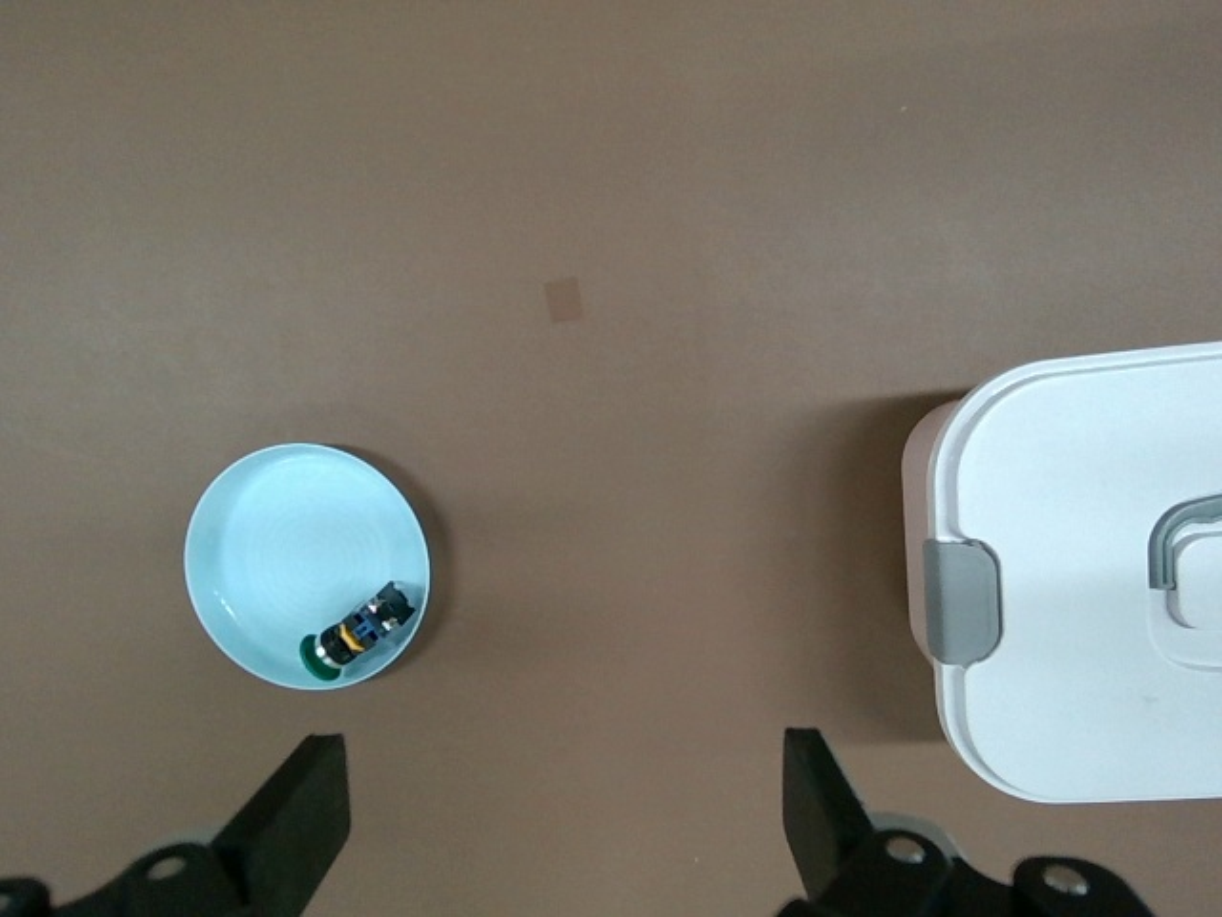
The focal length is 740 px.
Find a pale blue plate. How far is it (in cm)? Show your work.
Location: (298, 533)
Edges: (307, 444), (307, 688)
Apparent span = 688 - 444 = 244 px
Real span ≈ 18.2 cm
Depth = focal length · real span / apparent span = 740 · 18.2 / 244 = 55.2 cm
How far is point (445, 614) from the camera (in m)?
0.557
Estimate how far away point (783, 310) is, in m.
0.517
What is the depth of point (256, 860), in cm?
11.3
